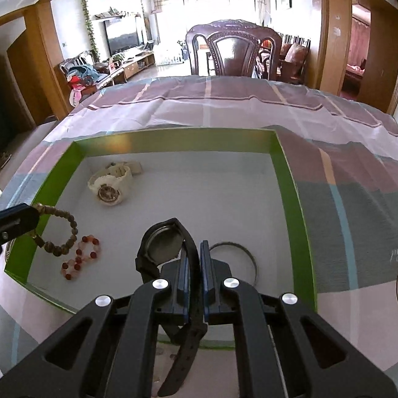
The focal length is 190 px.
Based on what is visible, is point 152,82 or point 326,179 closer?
point 326,179

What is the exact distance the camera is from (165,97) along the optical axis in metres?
0.446

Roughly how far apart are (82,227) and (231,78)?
0.600m

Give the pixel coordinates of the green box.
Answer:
(289, 196)

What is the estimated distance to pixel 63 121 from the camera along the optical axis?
46.3 cm

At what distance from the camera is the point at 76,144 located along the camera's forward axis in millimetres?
226

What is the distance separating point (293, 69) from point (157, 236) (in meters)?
2.589

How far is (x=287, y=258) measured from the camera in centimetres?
14.6

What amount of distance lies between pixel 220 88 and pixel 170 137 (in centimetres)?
35.4

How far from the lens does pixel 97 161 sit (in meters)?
0.249

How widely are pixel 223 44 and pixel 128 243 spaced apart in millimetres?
913

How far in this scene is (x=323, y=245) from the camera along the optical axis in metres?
0.182

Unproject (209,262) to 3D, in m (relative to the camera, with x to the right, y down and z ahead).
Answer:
(0.006, 0.034, 0.096)

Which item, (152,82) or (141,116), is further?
(152,82)

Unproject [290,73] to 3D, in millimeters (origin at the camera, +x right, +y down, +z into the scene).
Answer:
(1150, -1565, 1776)

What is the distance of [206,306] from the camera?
6.9 cm

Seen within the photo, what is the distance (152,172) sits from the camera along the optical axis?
262mm

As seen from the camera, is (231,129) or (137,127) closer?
(231,129)
